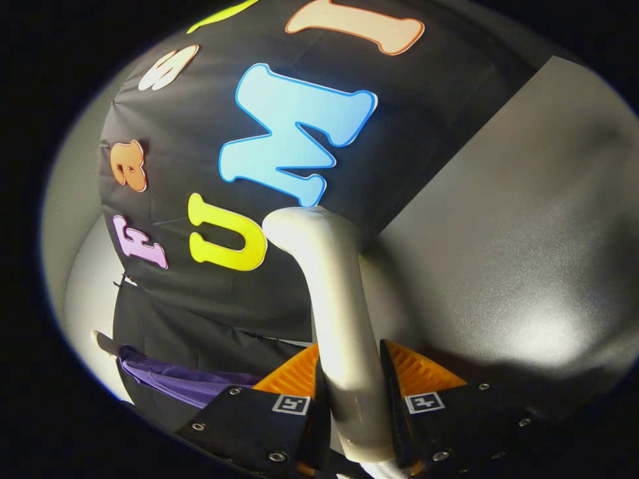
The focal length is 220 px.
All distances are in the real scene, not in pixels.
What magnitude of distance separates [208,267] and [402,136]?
0.756 m

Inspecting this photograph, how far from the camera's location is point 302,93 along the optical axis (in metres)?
0.352

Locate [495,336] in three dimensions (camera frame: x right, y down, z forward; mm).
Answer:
(96, 63, 80)

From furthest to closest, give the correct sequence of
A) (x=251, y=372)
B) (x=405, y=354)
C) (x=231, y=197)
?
(x=251, y=372) → (x=231, y=197) → (x=405, y=354)

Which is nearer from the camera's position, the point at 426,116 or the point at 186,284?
the point at 426,116

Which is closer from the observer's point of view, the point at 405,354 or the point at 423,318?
the point at 405,354

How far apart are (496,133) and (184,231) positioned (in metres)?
0.794

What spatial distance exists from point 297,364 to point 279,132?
0.473m

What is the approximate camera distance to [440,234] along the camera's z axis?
148 millimetres

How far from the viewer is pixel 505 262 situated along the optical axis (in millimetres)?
90

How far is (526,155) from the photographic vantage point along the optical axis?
0.081 meters

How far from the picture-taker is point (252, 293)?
2.483 feet

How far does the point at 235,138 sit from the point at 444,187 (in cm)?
46.6

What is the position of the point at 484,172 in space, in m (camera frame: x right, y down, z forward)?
(0.115, -0.058, 0.116)

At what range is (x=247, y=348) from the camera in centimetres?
85.4

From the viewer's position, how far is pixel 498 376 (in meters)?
0.064

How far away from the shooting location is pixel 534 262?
0.234 feet
